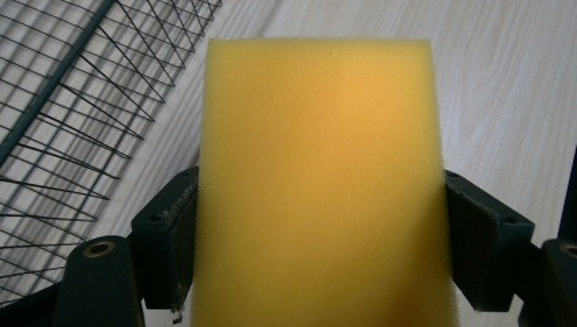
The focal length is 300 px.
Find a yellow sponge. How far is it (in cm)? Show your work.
Pixel: (321, 254)
Endpoints: (200, 183), (442, 183)
Size in pixels = 442 − 200 = 242 px
Physical size ≈ 6.6 cm
Depth = focal length × physical size / size in pixels = 300 × 6.6 / 242 = 8.2 cm
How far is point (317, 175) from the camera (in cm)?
7.9
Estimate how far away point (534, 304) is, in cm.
6.2
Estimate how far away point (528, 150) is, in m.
0.188
